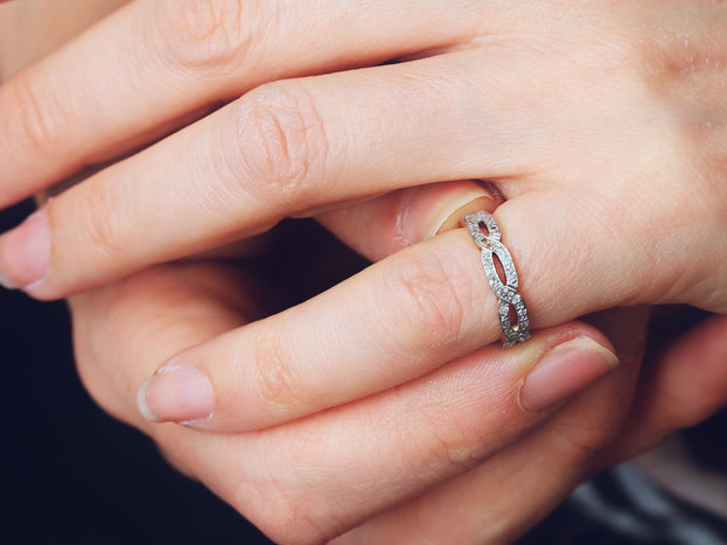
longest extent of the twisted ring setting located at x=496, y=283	2 cm
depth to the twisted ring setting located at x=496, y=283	18 cm
